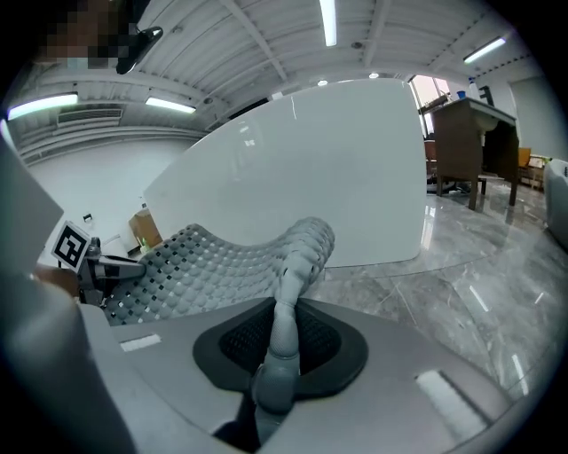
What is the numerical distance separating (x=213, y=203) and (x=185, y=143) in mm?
4481

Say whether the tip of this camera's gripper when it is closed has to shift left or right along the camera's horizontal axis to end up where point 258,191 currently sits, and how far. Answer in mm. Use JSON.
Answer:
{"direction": "left", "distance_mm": 73}

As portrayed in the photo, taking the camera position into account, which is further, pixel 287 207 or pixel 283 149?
pixel 287 207

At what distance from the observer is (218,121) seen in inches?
119.76

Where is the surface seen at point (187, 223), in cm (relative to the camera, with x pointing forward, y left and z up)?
(56.5, 46.3, 3.1)

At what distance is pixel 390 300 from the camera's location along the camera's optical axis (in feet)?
0.901

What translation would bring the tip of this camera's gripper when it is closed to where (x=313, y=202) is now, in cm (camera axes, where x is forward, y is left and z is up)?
(27.1, -9.2, 13.0)

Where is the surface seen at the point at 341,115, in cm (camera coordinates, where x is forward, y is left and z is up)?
(26.3, -14.3, 28.7)

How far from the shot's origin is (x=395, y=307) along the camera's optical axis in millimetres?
252

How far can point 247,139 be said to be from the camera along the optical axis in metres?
0.349

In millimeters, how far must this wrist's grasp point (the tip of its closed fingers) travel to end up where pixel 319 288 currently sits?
333

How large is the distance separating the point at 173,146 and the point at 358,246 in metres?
4.686

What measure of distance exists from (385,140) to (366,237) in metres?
0.276

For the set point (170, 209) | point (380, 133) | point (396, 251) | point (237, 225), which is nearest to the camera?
point (380, 133)

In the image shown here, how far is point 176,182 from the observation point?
487 millimetres

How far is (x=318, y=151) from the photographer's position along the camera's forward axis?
0.317 meters

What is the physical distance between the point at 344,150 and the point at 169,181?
724 mm

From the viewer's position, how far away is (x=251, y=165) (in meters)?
0.379

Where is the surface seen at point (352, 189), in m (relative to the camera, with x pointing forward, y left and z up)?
(0.332, -0.185, 0.109)

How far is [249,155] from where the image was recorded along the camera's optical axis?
36.7 cm

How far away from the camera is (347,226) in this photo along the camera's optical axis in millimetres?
377

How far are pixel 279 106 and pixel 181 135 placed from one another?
4.475 m

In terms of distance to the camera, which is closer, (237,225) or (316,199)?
(316,199)

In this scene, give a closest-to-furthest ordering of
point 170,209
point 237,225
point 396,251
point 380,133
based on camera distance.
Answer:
point 380,133
point 396,251
point 237,225
point 170,209

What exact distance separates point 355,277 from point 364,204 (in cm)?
22.7

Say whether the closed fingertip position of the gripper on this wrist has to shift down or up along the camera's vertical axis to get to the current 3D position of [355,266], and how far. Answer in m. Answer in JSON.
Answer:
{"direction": "down", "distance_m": 0.075}

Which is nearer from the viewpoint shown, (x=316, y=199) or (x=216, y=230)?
(x=316, y=199)
